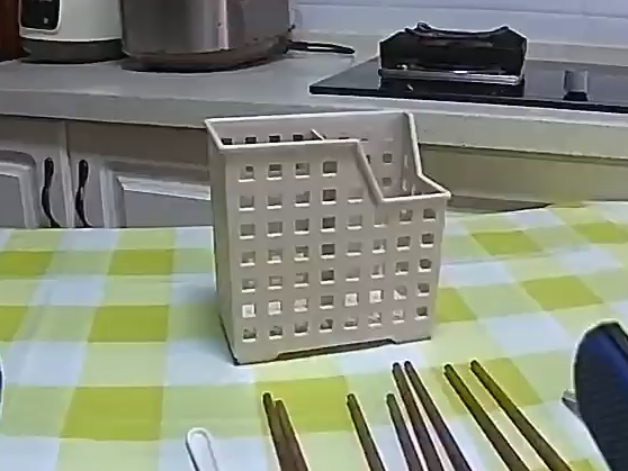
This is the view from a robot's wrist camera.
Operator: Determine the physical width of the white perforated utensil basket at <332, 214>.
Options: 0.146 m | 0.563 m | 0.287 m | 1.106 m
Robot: 0.146 m
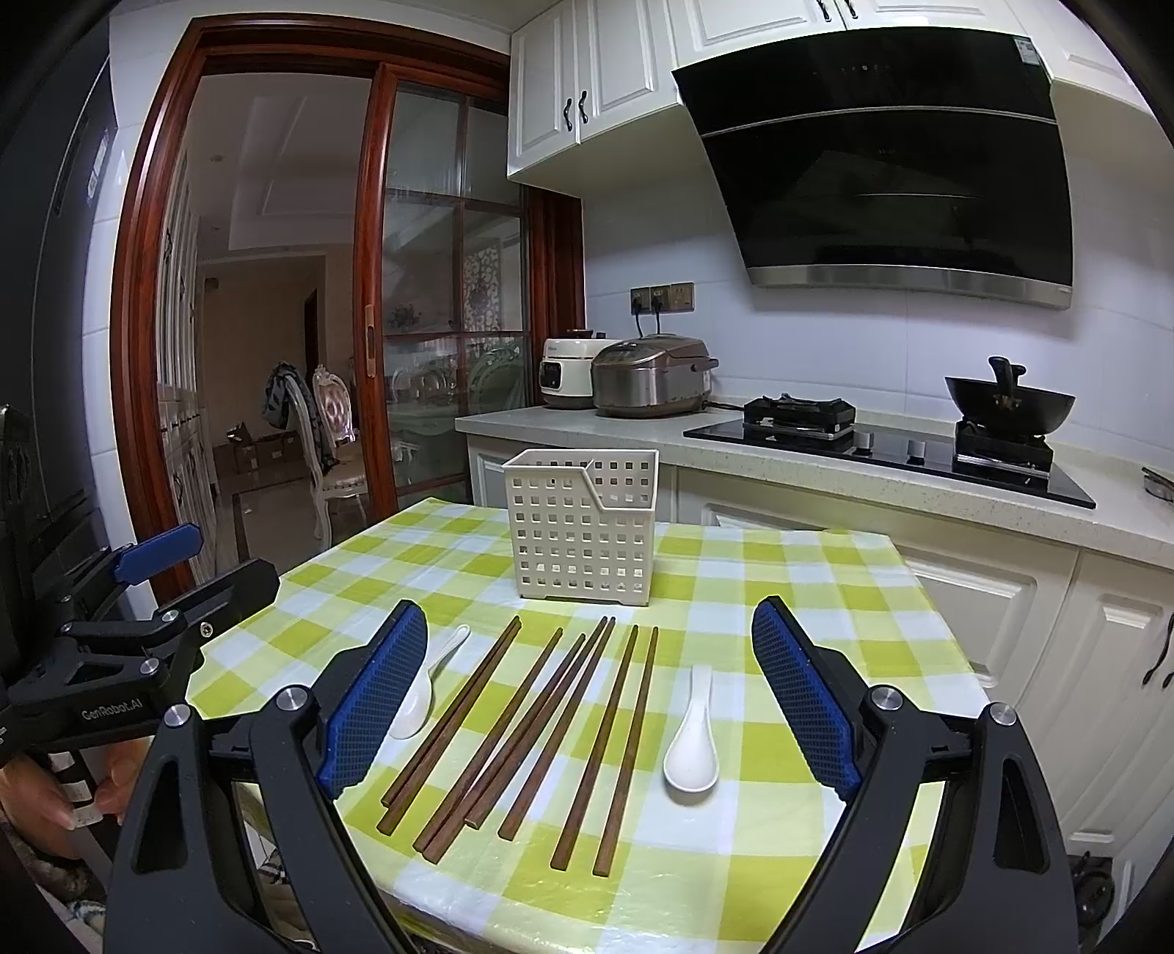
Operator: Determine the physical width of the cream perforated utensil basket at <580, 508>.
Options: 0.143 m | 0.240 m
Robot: 0.143 m
